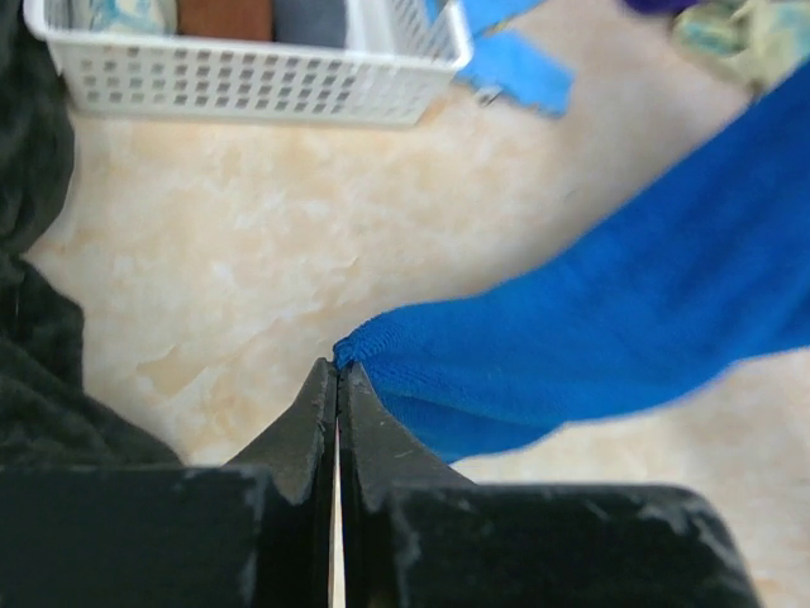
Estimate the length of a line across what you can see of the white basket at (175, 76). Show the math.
Physical size ~ 27.6 cm
Edge pixels: (56, 63), (466, 63)
Size in the image = 466 - 56 = 410 px
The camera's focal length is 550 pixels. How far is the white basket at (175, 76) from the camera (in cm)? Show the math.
Distance from the camera = focal length * physical size / size in the image = 550 * 27.6 / 410 = 37.0 cm
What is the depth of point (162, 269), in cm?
37.3
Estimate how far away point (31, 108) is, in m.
0.31
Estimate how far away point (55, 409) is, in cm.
27.1
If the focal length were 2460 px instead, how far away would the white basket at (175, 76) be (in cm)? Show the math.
Distance from the camera = focal length * physical size / size in the image = 2460 * 27.6 / 410 = 165.6 cm
